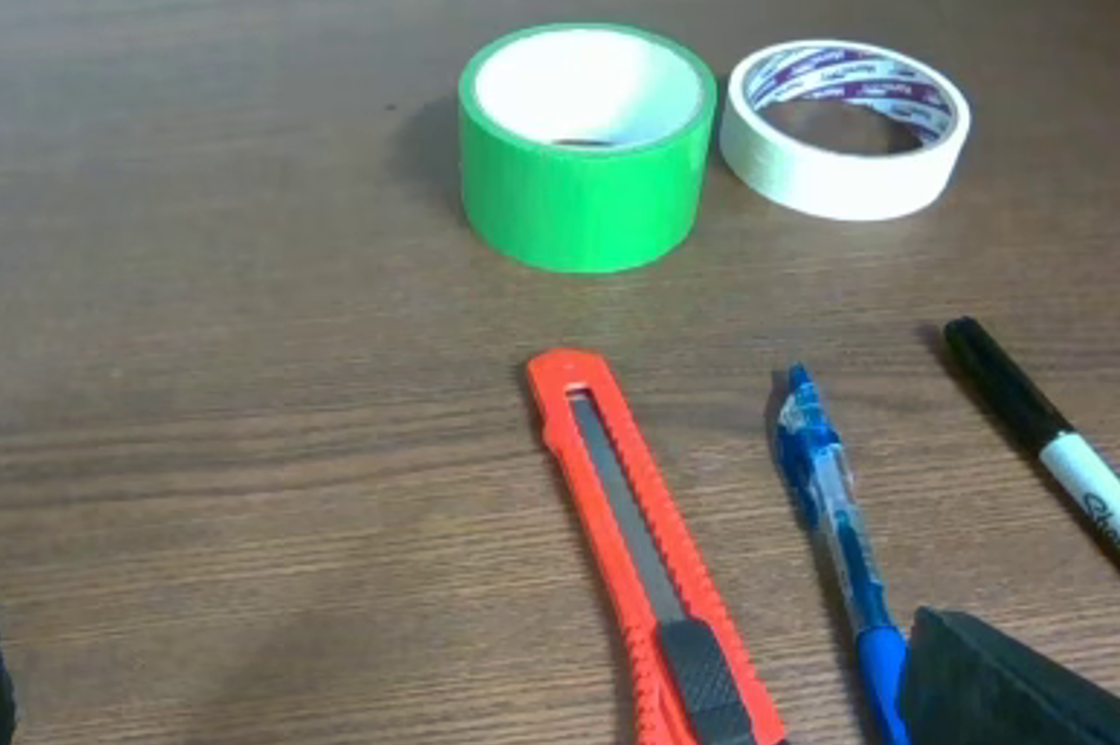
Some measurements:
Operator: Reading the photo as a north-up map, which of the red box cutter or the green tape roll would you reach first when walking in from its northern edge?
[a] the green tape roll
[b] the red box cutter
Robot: [a] the green tape roll
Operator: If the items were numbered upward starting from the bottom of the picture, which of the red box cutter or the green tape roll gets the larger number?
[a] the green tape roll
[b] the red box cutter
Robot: [a] the green tape roll
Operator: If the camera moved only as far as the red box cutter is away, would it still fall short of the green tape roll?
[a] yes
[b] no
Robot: [a] yes
